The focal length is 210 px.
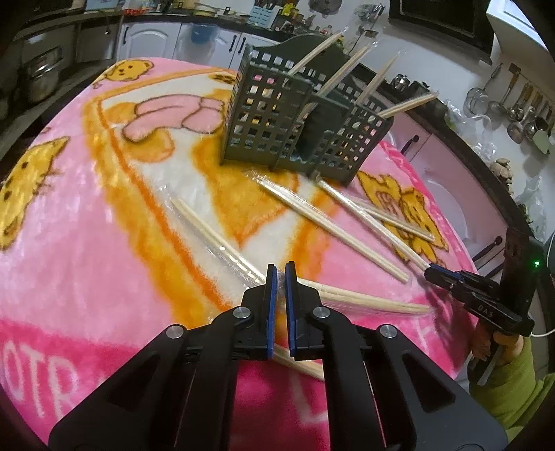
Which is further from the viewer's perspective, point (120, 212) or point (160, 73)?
point (160, 73)

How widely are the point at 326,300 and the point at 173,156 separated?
0.20 metres

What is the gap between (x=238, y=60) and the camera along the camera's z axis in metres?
1.14

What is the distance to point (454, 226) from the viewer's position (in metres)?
0.43

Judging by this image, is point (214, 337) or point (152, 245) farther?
point (152, 245)

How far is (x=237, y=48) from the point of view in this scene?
1062 mm

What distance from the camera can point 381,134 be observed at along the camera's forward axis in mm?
220

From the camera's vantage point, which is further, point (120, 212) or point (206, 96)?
point (206, 96)

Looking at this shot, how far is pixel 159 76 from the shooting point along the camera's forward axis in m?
0.33

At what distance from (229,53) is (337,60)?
133.3 cm

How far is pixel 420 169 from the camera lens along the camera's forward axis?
534 millimetres

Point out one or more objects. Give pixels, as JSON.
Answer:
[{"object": "pink blanket", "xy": [87, 271]}]

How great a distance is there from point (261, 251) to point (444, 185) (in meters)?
0.58

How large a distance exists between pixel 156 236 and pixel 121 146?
126mm

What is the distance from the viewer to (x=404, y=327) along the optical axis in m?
0.16

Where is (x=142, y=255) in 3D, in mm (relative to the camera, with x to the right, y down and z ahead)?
(-92, 23, 123)

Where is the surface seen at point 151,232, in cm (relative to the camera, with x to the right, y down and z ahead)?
(-9.1, 0.9, 13.7)

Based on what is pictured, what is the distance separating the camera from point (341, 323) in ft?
0.23
